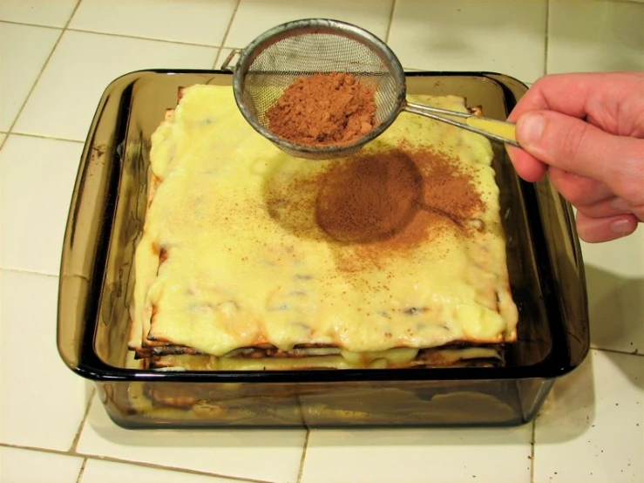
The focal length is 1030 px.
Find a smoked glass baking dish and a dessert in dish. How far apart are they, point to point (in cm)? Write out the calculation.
Smoked glass baking dish: at (319, 388), depth ~ 43.8 cm
Dessert in dish: at (317, 248), depth ~ 45.4 cm
Difference in the image plane ~ 5.9 cm
Depth difference = 45.4 - 43.8 = 1.6 cm
Total distance = sqrt(difference in the image plane**2 + depth difference**2) = sqrt(5.9**2 + 1.6**2) = 6.1 cm
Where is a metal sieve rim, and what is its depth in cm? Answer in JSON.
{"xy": [328, 29], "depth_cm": 47.3}
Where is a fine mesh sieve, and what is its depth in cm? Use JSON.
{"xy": [334, 57], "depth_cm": 48.4}
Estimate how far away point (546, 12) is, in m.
0.642
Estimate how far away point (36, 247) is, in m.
0.527
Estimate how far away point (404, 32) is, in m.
0.631
